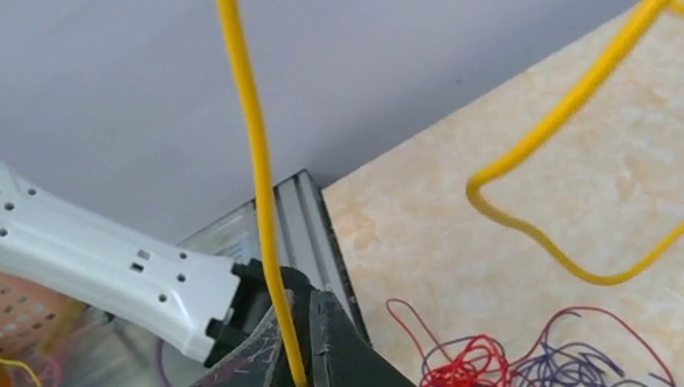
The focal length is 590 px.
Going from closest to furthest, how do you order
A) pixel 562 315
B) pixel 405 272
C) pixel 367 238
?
1. pixel 562 315
2. pixel 405 272
3. pixel 367 238

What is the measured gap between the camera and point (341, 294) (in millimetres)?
572

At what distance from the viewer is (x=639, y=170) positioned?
502mm

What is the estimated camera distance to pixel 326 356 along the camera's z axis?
9.8cm

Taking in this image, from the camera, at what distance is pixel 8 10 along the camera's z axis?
55.7 centimetres

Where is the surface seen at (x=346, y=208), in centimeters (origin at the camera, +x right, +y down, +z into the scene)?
(0.4, 1.7, 65.5)

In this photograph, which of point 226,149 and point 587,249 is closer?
point 587,249

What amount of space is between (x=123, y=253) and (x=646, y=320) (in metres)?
0.363

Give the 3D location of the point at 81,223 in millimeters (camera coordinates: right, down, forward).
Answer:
(-173, 20, 386)

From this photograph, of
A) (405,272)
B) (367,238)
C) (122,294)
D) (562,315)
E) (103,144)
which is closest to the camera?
(122,294)

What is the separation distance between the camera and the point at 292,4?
2.021 feet

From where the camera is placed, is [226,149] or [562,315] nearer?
[562,315]

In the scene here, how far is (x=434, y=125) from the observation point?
0.677m

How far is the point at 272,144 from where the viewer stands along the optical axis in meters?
0.706

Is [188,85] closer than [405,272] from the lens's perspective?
No

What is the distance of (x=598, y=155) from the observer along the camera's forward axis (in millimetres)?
535

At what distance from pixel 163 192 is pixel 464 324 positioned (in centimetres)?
40.6

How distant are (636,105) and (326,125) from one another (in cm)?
32.7

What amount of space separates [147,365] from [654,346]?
49.0 cm

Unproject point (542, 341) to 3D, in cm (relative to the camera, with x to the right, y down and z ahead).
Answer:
(15.0, 11.1, 44.3)

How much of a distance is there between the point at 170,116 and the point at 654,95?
489mm

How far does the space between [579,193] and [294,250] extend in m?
0.296

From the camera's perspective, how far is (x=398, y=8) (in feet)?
2.103
